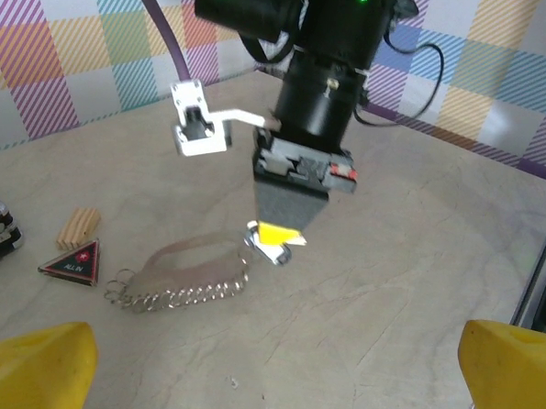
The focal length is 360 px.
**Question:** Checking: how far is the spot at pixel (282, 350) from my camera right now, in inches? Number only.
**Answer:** 13.2

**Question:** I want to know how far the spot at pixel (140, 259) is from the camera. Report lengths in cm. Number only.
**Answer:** 41.2

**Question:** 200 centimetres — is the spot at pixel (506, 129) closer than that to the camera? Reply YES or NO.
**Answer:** YES.

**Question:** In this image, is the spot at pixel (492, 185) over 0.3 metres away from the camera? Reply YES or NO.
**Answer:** YES.

